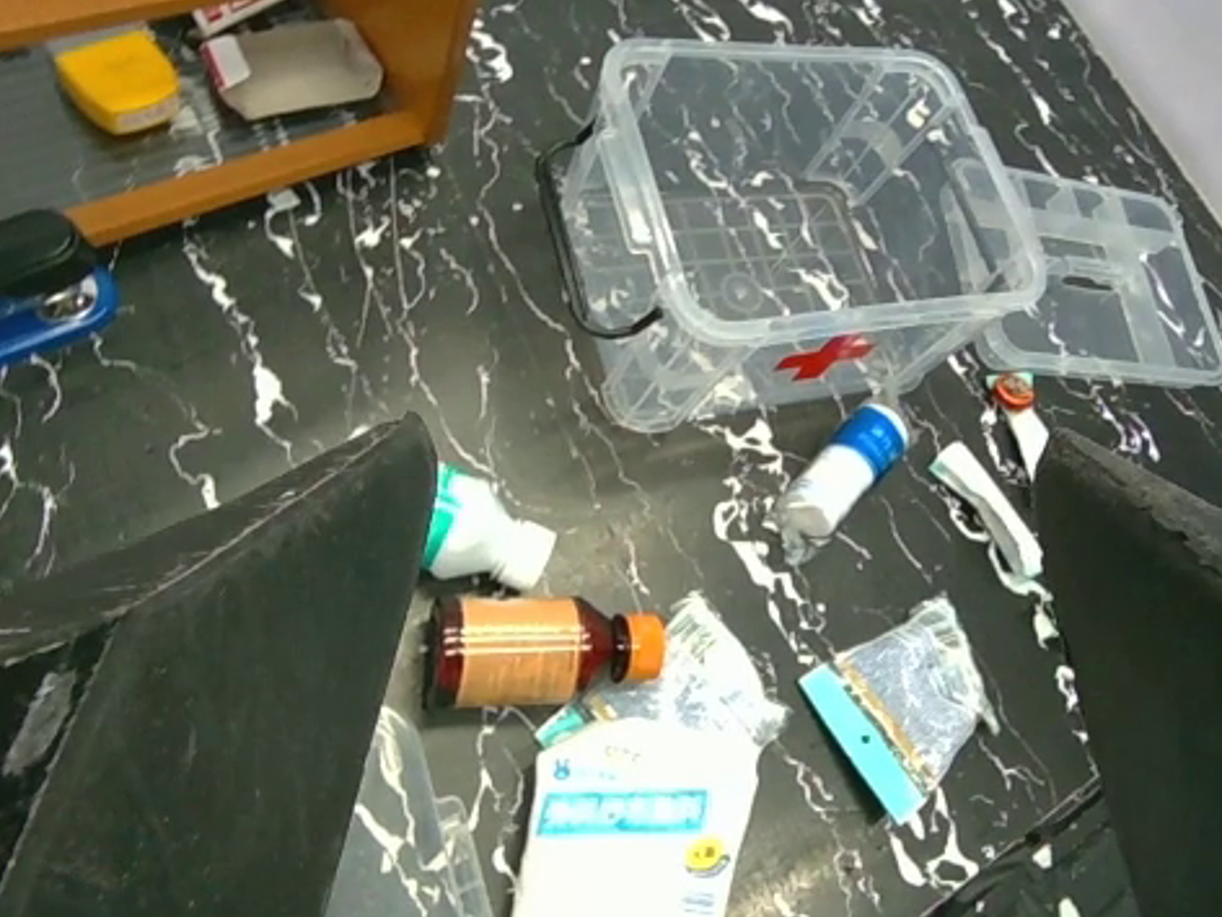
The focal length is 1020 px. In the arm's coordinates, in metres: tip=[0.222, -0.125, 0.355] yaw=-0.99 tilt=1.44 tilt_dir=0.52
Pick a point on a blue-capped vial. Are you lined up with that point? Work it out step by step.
Blue-capped vial: pixel (871, 439)
Where the gripper would land if lowered straight down: (396, 763)
Offset right in the image ~ 0.213 m
Offset up in the image ~ 0.173 m
Image right, in the arm's axes = (cos(yaw), sin(yaw)) = (cos(-0.99), sin(-0.99)) = (0.549, -0.836)
Image up, in the arm's axes = (-sin(yaw), cos(yaw)) = (0.836, 0.549)
Move = offset right * image right + offset up * image up = 0.213 * (0.549, -0.836) + 0.173 * (0.836, 0.549) = (0.262, -0.083) m
Goal = tip + move = (0.222, -0.125) + (0.262, -0.083) = (0.484, -0.208) m
Distance to move = sqrt(0.262**2 + (-0.083)**2) = 0.275 m
Lined up (within 0.02 m)? 0.275 >= 0.02, so no
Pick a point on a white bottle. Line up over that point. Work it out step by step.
White bottle: pixel (475, 537)
Where the gripper would land if lowered straight down: (396, 763)
Offset right in the image ~ 0.012 m
Offset up in the image ~ 0.086 m
Image right, in the arm's axes = (cos(yaw), sin(yaw)) = (cos(-0.99), sin(-0.99)) = (0.549, -0.836)
Image up, in the arm's axes = (-sin(yaw), cos(yaw)) = (0.836, 0.549)
Move = offset right * image right + offset up * image up = 0.012 * (0.549, -0.836) + 0.086 * (0.836, 0.549) = (0.078, 0.037) m
Goal = tip + move = (0.222, -0.125) + (0.078, 0.037) = (0.300, -0.088) m
Distance to move = sqrt(0.078**2 + 0.037**2) = 0.086 m
Lined up to begin with (within 0.02 m)? 0.086 >= 0.02, so no
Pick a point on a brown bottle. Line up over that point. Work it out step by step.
Brown bottle: pixel (490, 648)
Where the gripper would land if lowered straight down: (396, 763)
Offset right in the image ~ 0.024 m
Offset up in the image ~ 0.040 m
Image right, in the arm's axes = (cos(yaw), sin(yaw)) = (cos(-0.99), sin(-0.99)) = (0.549, -0.836)
Image up, in the arm's axes = (-sin(yaw), cos(yaw)) = (0.836, 0.549)
Move = offset right * image right + offset up * image up = 0.024 * (0.549, -0.836) + 0.040 * (0.836, 0.549) = (0.047, 0.002) m
Goal = tip + move = (0.222, -0.125) + (0.047, 0.002) = (0.269, -0.123) m
Distance to move = sqrt(0.047**2 + 0.002**2) = 0.047 m
Lined up to begin with (within 0.02 m)? 0.047 >= 0.02, so no
